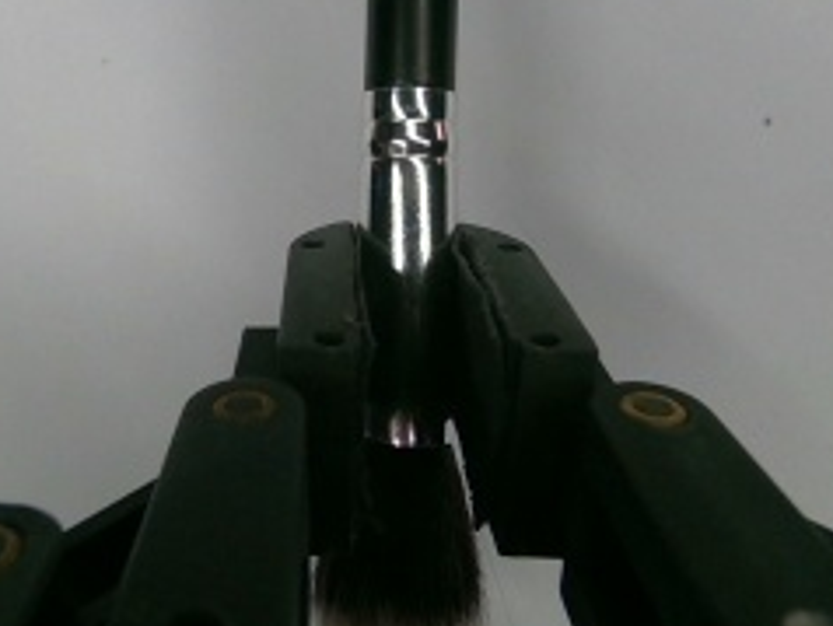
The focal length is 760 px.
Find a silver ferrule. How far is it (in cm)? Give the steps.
Pixel: (407, 110)
Endpoints: (405, 446), (410, 89)
Size in the image = √((410 − 405)² + (446 − 89)²) = 357 px
Physical size ≈ 4.1 cm
Depth = focal length × physical size ÷ size in the image = 760 × 4.1 ÷ 357 = 8.7 cm
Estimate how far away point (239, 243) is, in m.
0.150
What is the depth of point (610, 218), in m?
0.148
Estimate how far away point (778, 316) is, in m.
0.148
